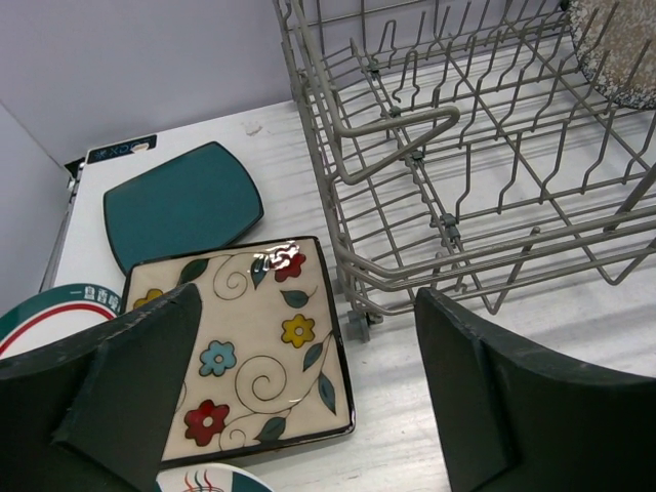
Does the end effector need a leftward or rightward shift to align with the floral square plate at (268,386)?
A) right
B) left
B)
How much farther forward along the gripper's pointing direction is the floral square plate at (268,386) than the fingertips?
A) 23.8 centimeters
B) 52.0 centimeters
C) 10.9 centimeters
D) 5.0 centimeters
D)
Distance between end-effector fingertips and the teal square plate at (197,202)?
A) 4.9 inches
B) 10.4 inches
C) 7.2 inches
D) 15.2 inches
D)
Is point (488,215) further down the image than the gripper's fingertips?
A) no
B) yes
A)
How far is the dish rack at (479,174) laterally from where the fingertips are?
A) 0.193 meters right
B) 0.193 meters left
A)
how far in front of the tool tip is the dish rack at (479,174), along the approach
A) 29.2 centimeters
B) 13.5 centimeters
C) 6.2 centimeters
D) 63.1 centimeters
A)
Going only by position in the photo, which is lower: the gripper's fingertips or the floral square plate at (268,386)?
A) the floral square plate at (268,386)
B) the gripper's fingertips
A)
